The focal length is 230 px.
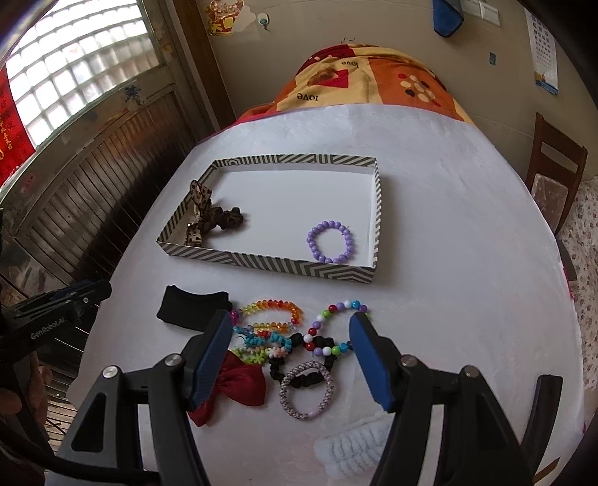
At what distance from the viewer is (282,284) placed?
0.283 m

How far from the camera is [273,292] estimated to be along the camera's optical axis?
0.915ft

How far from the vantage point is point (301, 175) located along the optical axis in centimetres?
40.3

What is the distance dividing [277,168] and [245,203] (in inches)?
4.04

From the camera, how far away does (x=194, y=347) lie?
0.082m

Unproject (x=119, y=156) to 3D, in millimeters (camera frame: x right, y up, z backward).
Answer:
(-423, 249, -419)

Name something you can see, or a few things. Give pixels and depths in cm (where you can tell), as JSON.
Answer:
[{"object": "braided lilac band", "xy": [308, 389]}, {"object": "white fluffy band", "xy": [355, 449]}, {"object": "desk", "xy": [467, 299], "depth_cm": 21.9}, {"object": "leopard bow scrunchie", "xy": [209, 221], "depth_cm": 34.5}, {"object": "multicolour bead bracelet", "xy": [329, 329]}, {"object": "red bow", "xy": [232, 389], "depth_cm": 20.2}]

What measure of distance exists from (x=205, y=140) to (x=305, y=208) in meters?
0.408

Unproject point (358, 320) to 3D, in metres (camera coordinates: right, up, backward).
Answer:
(0.034, -0.031, -0.105)

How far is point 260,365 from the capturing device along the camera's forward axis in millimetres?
214

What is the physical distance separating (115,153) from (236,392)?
578 millimetres

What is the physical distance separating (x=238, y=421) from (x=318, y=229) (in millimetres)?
265

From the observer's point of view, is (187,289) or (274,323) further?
(187,289)

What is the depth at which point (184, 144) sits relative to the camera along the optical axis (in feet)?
2.119

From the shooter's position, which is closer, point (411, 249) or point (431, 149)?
point (411, 249)

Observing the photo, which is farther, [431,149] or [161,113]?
[161,113]

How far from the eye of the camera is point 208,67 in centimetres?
58.3

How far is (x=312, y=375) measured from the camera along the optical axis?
0.671 ft
